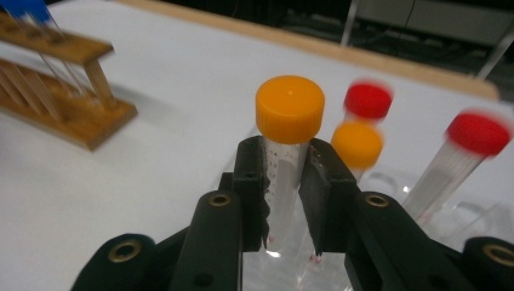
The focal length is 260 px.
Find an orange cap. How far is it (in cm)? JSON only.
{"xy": [290, 98], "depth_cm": 6.3}
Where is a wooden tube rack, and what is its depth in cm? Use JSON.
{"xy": [84, 118], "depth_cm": 27.6}
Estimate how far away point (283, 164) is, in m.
0.076
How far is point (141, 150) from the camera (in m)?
0.266
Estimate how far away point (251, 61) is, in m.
0.397
